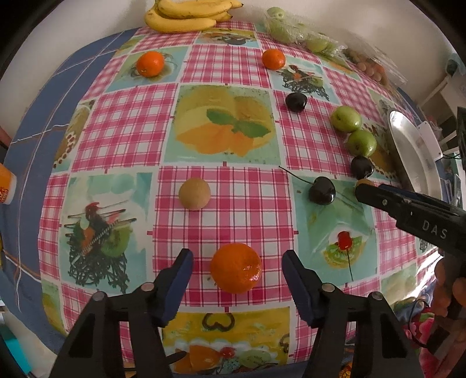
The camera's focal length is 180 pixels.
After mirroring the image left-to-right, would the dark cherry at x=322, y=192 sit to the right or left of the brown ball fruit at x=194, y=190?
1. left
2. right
1.
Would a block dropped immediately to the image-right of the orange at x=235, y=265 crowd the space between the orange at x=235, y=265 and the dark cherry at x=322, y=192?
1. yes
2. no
1.
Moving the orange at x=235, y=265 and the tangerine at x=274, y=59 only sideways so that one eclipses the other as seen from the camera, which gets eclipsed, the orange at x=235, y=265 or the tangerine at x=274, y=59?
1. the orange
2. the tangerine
2.
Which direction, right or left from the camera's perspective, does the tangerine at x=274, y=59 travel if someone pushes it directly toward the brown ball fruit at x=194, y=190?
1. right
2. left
2.
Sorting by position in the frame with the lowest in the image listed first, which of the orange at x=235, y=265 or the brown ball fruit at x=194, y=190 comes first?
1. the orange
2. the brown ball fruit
1.
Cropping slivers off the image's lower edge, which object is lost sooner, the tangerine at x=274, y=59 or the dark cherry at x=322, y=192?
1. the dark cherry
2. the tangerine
1.
